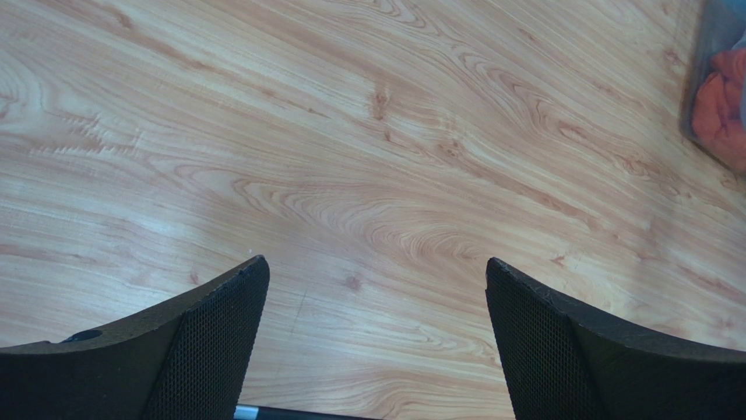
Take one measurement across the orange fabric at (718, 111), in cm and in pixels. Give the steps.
Actual size ≈ 16.3 cm
Endpoints: (718, 53), (718, 157)
Size in pixels = 157 − 53 = 104 px
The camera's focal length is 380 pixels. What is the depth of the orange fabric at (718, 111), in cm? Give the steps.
Depth = focal length × actual size / size in pixels = 380 × 16.3 / 104 = 59.6 cm
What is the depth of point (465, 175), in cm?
39.9
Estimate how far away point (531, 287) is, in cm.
10.7
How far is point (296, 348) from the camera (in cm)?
32.4
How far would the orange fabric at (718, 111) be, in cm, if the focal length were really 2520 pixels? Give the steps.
Depth = focal length × actual size / size in pixels = 2520 × 16.3 / 104 = 395.0 cm
